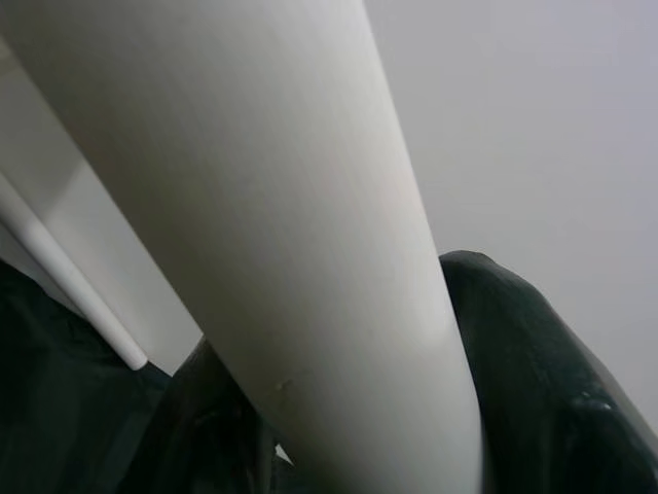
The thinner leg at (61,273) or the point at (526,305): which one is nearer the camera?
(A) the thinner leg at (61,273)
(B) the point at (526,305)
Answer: B
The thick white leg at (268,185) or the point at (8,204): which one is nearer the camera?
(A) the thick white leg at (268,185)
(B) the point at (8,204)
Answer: A
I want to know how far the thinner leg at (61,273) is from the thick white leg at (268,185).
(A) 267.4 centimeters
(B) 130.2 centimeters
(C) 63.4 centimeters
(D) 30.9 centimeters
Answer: C
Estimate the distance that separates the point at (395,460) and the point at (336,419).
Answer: 1.0 centimeters
